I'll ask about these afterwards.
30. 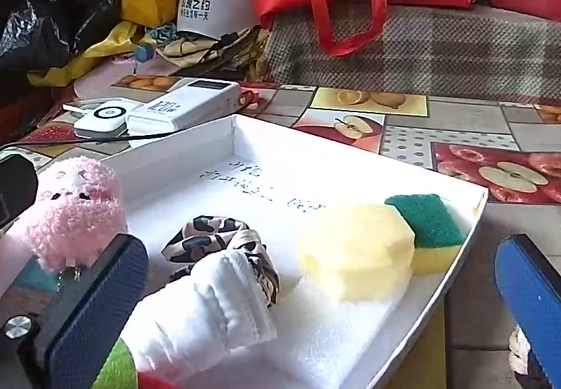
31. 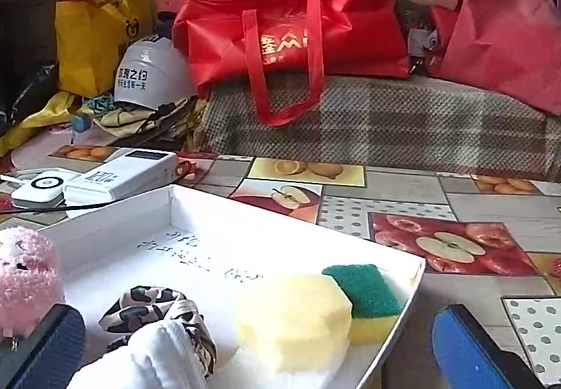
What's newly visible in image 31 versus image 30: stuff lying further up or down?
up
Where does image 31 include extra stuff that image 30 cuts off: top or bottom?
top
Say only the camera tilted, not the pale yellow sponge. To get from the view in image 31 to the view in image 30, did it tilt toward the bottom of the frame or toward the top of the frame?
toward the bottom of the frame
